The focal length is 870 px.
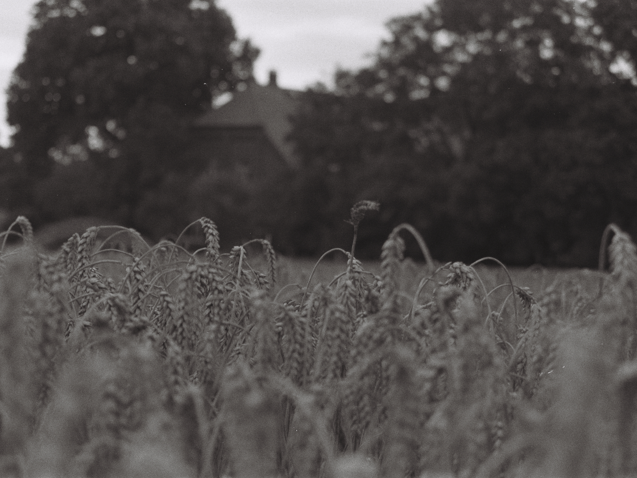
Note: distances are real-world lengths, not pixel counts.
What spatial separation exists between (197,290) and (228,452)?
0.48 m

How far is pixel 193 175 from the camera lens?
34.8m

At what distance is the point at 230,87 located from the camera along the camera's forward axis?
3991 cm

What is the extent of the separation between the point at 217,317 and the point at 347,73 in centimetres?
2980

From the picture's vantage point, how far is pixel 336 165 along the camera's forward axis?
103 feet

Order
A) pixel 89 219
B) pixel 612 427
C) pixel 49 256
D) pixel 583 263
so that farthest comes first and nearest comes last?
pixel 583 263 → pixel 89 219 → pixel 49 256 → pixel 612 427

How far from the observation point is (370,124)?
30797 millimetres

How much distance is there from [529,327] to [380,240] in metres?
28.3

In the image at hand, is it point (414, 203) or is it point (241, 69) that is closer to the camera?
point (414, 203)

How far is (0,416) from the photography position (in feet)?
5.72

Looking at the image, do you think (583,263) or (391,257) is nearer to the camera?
(391,257)

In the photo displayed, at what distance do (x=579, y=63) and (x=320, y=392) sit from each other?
2753 cm

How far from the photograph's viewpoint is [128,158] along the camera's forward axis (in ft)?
114

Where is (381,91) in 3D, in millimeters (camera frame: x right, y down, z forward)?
(2200, -5138, 30362)

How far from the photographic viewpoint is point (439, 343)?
5.60ft

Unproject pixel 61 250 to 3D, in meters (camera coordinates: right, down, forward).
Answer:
(-0.77, 0.03, 2.61)

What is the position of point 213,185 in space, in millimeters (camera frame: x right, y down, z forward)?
(-3797, -1936, 31502)

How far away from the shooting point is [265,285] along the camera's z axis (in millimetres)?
2762

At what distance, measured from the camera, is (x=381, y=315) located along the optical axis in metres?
1.73

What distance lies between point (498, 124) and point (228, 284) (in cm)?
2686

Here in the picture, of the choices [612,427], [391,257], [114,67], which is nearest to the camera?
[612,427]

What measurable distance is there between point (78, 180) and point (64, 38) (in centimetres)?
703

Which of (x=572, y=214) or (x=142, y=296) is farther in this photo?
(x=572, y=214)
